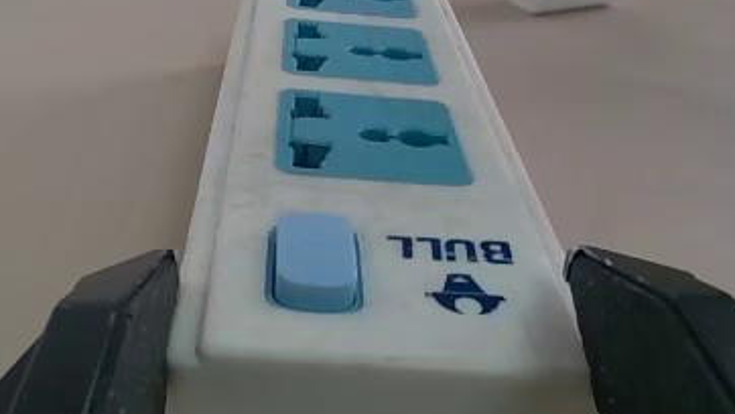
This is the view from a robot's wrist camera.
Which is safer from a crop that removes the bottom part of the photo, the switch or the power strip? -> the switch
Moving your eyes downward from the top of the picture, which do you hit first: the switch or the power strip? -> the switch
